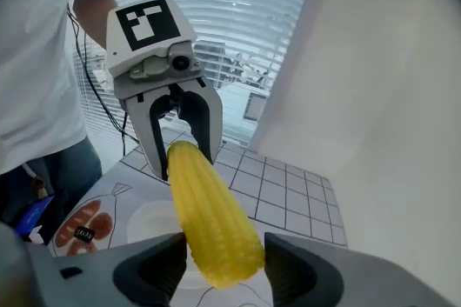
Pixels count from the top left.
**Can the hand, opened 60mm, get around the corn cob near [226, 246]?**
yep

**Say the depth of the corn cob near [226, 246].**
Estimated at 71mm.

